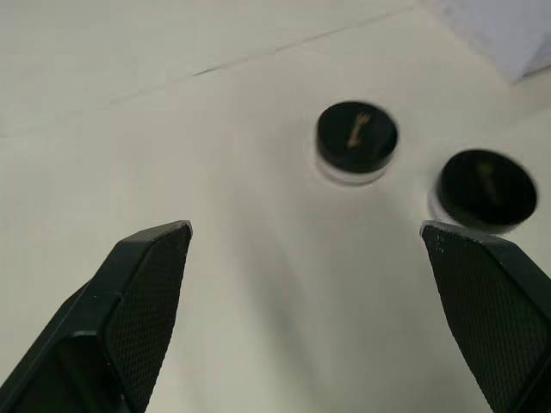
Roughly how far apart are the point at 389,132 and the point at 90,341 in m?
0.197

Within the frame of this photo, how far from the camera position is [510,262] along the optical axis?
0.223 feet

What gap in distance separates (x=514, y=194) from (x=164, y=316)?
7.45 inches

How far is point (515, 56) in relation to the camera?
0.249 m

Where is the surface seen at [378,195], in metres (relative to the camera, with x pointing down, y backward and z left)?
(-0.006, -0.214, -0.065)

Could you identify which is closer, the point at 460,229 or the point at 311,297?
the point at 460,229

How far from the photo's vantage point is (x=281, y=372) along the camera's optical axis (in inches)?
6.47

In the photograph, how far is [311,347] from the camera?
16.9 cm

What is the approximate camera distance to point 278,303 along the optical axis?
18.4cm

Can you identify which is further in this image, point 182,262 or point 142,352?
point 182,262

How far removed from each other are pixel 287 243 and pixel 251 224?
0.025 meters

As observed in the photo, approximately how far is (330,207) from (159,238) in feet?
0.482

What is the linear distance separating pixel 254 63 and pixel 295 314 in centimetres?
21.4

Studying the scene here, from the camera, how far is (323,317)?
176mm

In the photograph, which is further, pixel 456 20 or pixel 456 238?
pixel 456 20

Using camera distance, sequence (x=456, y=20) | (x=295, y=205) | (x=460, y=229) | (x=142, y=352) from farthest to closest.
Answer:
(x=456, y=20), (x=295, y=205), (x=460, y=229), (x=142, y=352)

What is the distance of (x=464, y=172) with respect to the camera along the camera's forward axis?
0.191 meters

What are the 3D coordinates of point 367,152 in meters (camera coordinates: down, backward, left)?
(-0.031, -0.203, -0.055)

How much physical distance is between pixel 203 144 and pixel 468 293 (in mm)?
207

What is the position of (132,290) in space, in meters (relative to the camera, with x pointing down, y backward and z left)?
(0.016, -0.063, 0.027)

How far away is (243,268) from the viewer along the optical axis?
0.645ft

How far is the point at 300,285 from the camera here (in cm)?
18.9

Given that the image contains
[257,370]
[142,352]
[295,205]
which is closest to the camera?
[142,352]
